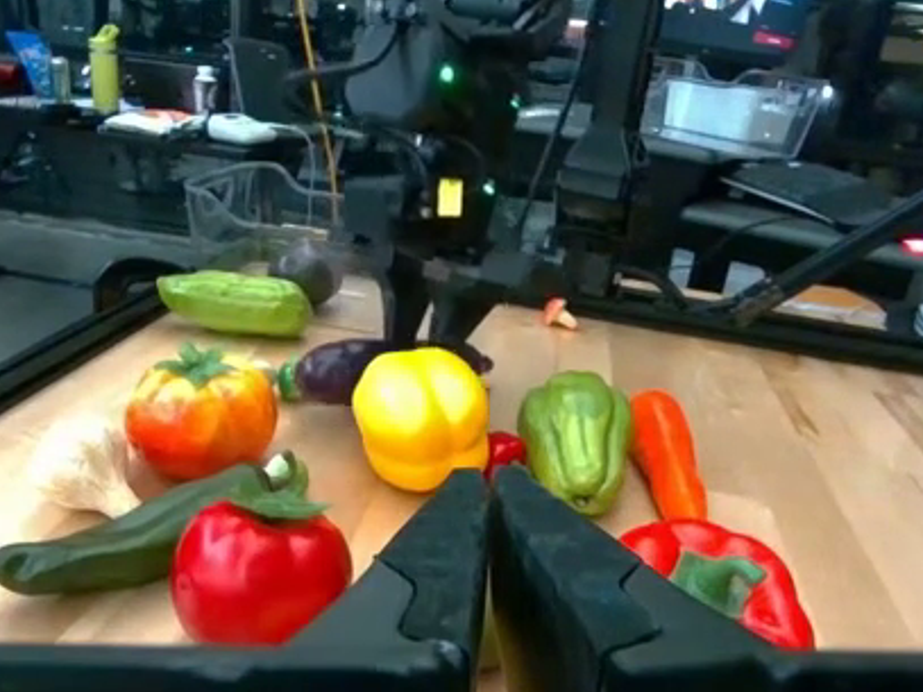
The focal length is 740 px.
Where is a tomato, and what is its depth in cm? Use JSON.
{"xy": [202, 398], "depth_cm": 39.1}
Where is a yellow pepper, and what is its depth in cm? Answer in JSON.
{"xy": [420, 395], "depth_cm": 40.8}
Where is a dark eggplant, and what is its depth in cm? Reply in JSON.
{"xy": [318, 380], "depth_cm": 48.4}
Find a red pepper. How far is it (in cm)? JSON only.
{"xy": [713, 561], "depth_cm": 27.0}
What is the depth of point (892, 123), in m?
3.59
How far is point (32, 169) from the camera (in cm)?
358.1
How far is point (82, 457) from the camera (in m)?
0.37
